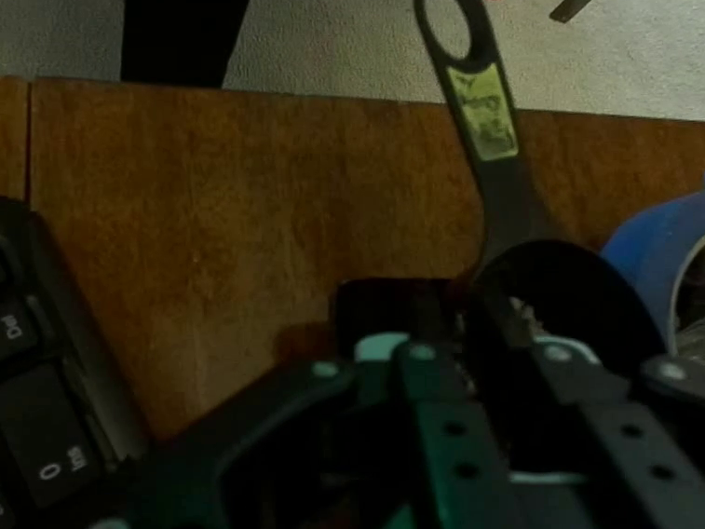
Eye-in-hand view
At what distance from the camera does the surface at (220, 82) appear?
Approximately 65.9 cm.

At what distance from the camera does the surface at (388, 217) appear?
Approximately 24.3 cm.

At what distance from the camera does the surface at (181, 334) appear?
Approximately 20.6 cm.

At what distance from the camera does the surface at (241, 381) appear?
Approximately 20.8 cm.

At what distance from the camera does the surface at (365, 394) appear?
Approximately 12.4 cm.

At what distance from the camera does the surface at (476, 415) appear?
Approximately 10.2 cm.

